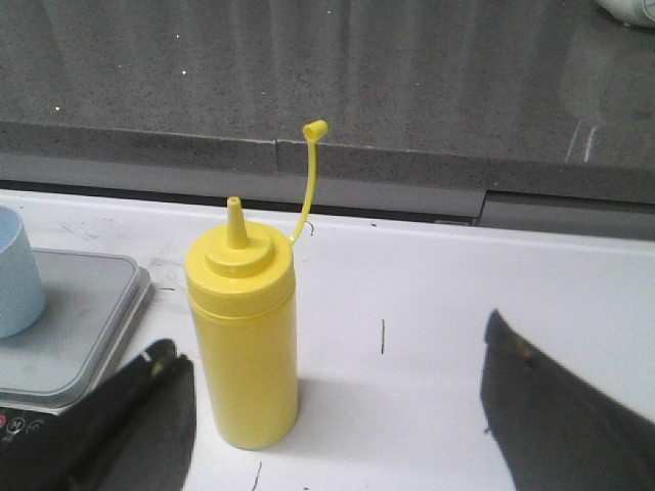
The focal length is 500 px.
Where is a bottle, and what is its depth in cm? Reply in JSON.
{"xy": [239, 263], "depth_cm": 26.4}
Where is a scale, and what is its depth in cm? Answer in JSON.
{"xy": [55, 360], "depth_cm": 37.1}
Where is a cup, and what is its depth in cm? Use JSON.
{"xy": [22, 288], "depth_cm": 36.7}
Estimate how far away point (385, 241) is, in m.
0.54
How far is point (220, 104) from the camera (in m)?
0.57
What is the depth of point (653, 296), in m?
0.49
